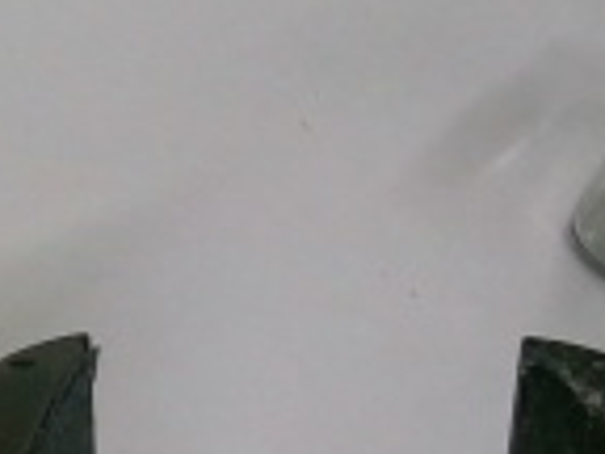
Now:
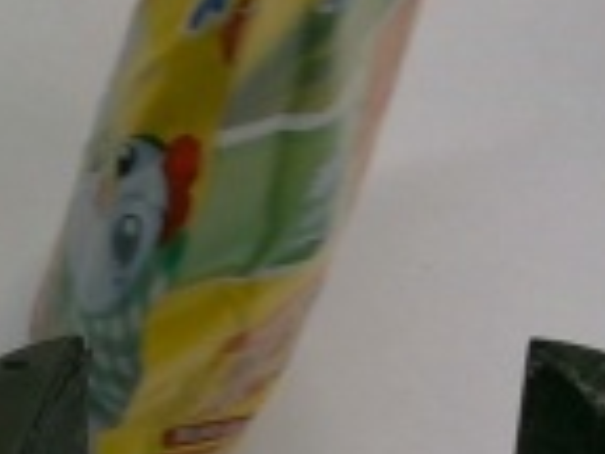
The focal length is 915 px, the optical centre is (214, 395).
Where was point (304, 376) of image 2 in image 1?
out of view
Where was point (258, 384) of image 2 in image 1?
out of view
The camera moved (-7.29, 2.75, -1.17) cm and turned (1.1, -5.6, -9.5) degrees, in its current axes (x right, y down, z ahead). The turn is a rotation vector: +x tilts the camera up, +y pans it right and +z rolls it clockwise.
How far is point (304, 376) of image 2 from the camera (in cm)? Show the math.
Same point in image 1: out of view, so can't triangulate
Depth by eye ≈ 24.6 cm
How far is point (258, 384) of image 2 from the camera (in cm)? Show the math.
Same point in image 1: out of view, so can't triangulate
Depth by eye ≈ 17.7 cm
